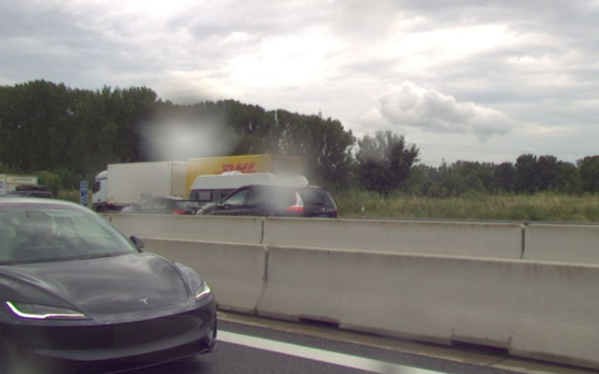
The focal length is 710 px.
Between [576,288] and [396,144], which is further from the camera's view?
[396,144]

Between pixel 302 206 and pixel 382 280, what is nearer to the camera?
pixel 382 280

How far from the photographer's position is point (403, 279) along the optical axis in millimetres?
7136

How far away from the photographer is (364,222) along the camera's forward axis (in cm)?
1319

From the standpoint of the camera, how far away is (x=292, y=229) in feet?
47.5

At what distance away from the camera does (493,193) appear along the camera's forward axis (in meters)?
72.1

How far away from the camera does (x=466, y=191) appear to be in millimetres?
68643

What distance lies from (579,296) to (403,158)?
2575 inches

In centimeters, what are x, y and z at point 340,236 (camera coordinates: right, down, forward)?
(80, 92, 1357)

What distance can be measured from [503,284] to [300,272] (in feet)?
8.45

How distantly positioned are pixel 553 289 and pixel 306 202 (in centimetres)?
1142

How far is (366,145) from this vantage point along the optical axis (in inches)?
2809

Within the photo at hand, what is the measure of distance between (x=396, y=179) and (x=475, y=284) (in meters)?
63.5

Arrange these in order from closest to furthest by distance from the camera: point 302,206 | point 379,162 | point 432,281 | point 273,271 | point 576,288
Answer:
point 576,288
point 432,281
point 273,271
point 302,206
point 379,162

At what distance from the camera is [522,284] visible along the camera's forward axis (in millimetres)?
6182

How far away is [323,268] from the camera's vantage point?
787cm

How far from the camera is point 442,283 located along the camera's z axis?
266 inches

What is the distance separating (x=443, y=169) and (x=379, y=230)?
57645mm

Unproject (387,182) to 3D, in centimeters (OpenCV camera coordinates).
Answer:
(884, -44, 6984)

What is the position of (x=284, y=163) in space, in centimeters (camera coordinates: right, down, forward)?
(-74, -120, 3756)

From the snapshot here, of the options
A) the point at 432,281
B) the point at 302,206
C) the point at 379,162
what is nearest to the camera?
the point at 432,281

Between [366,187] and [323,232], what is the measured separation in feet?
192

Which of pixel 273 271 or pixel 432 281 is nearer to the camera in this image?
pixel 432 281
